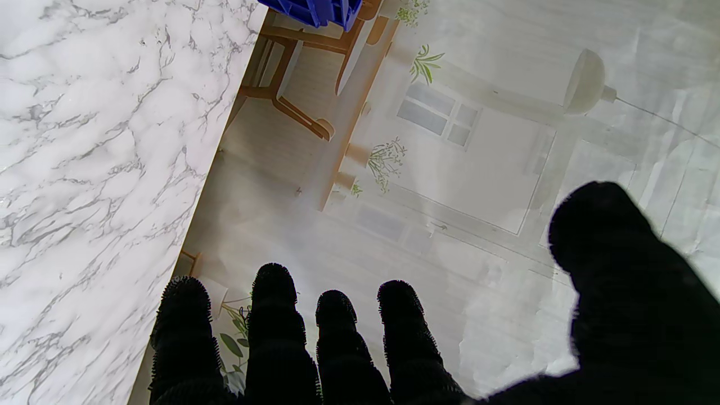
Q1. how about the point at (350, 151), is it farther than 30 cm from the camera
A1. yes

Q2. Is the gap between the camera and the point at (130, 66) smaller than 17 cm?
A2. no

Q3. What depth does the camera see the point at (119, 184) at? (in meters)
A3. 0.304 m

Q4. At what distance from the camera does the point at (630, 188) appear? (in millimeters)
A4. 579 mm

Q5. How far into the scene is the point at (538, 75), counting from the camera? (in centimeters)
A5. 60.5 cm

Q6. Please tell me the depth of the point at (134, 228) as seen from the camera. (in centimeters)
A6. 36.2 cm

